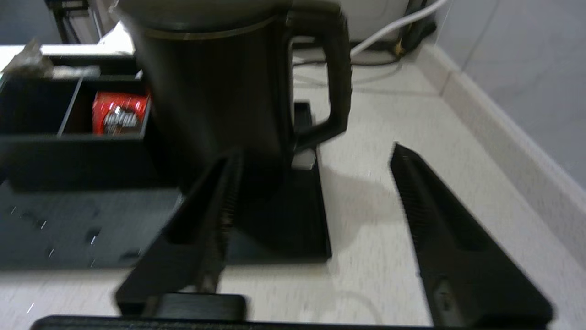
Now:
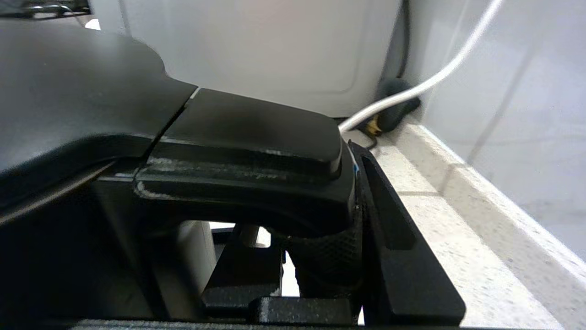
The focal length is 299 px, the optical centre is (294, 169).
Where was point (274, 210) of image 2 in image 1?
[333, 31]
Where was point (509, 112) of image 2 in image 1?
[490, 28]
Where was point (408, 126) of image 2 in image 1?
[425, 46]
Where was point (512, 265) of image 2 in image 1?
[476, 134]
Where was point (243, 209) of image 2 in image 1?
[324, 31]
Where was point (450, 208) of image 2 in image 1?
[445, 103]
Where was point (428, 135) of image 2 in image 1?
[438, 52]
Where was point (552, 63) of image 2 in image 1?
out of view
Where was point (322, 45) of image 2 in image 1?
out of view
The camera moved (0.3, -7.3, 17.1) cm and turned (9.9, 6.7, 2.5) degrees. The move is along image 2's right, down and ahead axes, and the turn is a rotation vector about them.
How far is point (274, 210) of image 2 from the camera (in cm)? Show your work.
In image 1: (333, 31)
Lens distortion: small
Without the rotation = (333, 31) rotated by (-9.9, -6.7, -2.5) degrees = (292, 90)
Parallax in y = 90 − 210 = -120 px
Pixels from centre = 90 − 169 = -79 px
Depth = (focal length × move down − pixels from centre × move ahead) ÷ parallax = (299 × (-7.3) − (-79) × 17.1) ÷ (-120) = (-2182.7 − (-1350.9)) ÷ (-120) = -831.8 ÷ (-120) = 6.9 cm
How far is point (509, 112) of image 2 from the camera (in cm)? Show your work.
In image 1: (490, 28)
Lens distortion: small
Without the rotation = (490, 28) rotated by (-9.9, -6.7, -2.5) degrees = (429, 87)
Parallax in x = 429 − 509 = -80 px
Pixels from centre = 429 − 294 = 135 px
Depth = (focal length × move right − pixels from centre × move ahead) ÷ parallax = (299 × 0.3 − 135 × 17.1) ÷ (-80) = (89.7 − 2308.5) ÷ (-80) = -2218.8 ÷ (-80) = 27.7 cm
